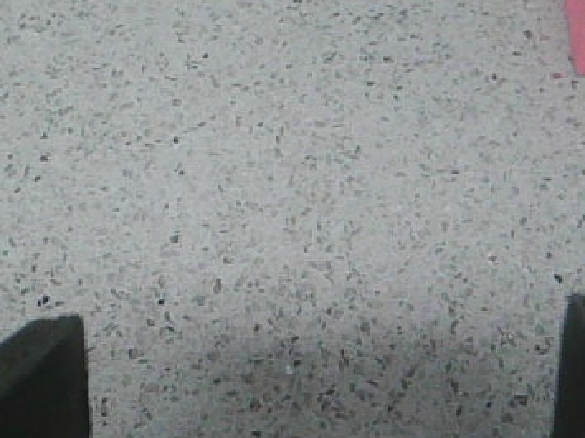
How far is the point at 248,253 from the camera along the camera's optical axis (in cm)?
23.9

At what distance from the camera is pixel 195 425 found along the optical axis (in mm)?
222

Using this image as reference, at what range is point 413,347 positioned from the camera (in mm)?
228

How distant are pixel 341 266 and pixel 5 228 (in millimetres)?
100

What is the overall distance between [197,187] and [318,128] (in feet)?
0.138

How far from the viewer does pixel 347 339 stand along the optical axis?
229mm

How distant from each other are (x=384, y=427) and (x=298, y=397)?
0.024 metres

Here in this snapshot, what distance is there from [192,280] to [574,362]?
0.146 m

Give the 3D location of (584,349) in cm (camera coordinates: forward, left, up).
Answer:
(10.4, -3.7, -1.7)

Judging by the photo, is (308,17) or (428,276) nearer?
(428,276)

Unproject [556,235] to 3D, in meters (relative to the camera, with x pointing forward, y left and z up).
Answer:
(0.239, -0.078, -0.005)

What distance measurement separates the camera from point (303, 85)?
260 mm

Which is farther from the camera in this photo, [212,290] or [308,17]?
[308,17]

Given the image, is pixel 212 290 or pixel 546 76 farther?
pixel 546 76

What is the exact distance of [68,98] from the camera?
0.260 metres

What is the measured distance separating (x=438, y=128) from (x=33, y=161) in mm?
126

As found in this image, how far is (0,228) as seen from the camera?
0.244 m

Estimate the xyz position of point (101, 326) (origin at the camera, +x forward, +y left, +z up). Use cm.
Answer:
(23.2, 5.4, -3.0)

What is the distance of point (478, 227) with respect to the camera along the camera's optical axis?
24.0cm

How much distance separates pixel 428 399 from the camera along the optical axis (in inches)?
8.76

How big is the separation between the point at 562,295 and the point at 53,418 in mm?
169
